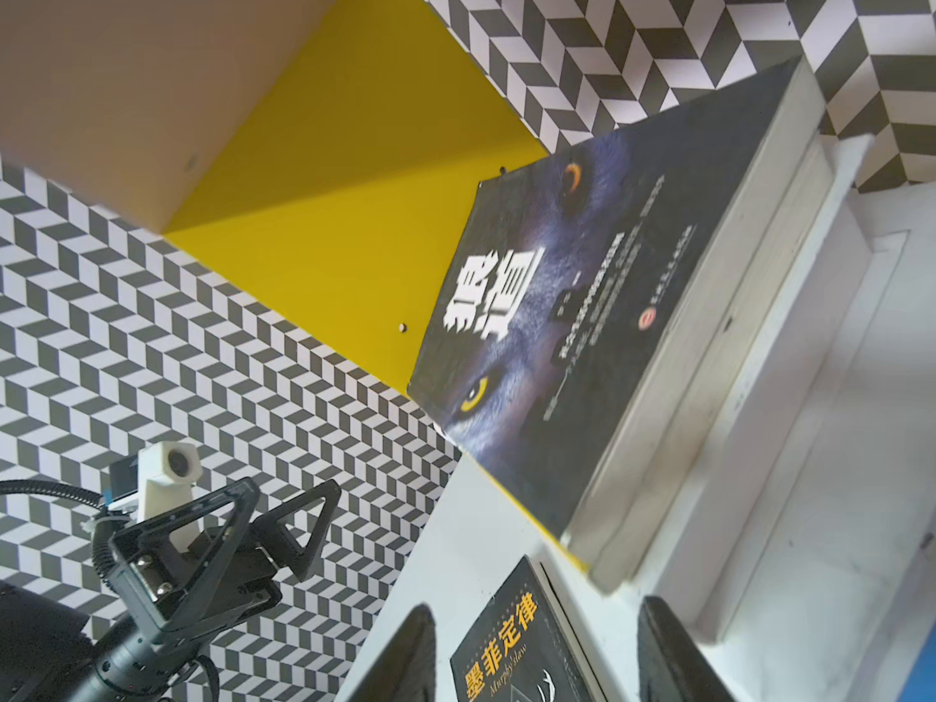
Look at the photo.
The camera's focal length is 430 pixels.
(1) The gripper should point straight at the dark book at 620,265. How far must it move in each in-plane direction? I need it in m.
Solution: 0.047 right, 0.050 up
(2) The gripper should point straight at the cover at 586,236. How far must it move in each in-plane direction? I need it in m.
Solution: 0.040 right, 0.055 up
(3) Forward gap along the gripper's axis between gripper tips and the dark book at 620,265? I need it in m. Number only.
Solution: 0.097
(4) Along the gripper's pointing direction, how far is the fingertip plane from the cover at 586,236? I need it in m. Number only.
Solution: 0.126
